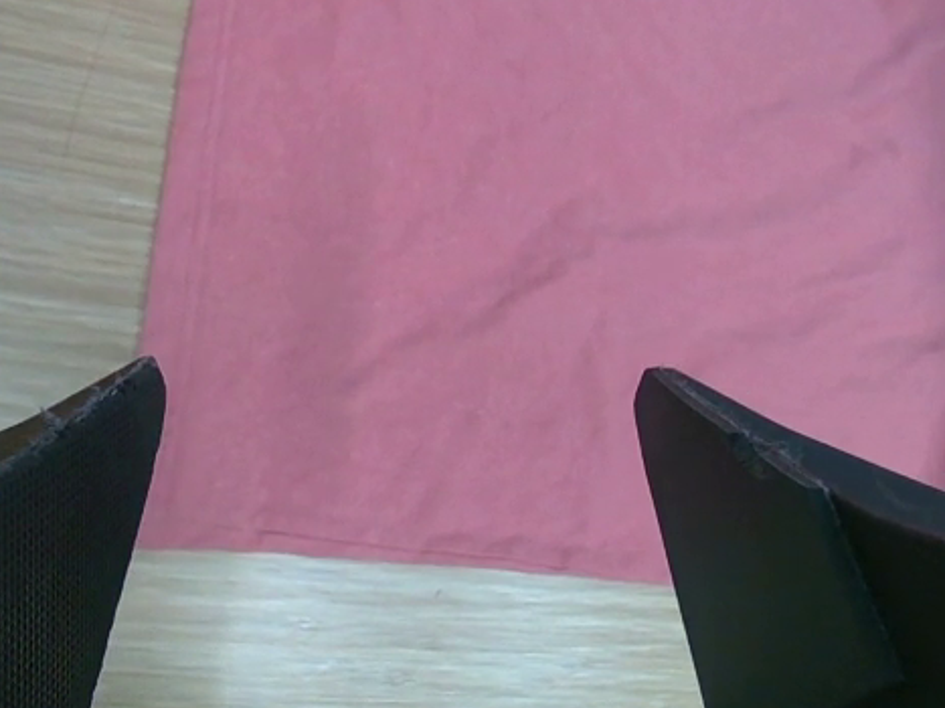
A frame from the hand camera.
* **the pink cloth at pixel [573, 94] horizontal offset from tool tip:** Right 0.079 meters
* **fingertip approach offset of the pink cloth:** 0.244 meters
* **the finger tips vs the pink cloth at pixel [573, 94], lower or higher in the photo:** Lower
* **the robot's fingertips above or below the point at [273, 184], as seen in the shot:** Below
